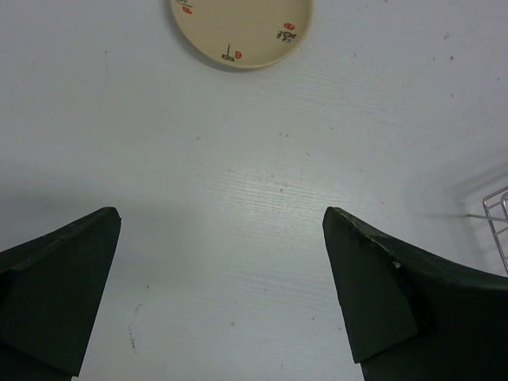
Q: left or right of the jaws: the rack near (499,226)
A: Right
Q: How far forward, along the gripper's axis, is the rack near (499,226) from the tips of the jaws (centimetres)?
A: 12.1 cm
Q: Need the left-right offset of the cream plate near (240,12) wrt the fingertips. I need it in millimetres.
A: 16 mm right
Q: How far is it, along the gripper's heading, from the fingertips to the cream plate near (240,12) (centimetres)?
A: 27.2 cm
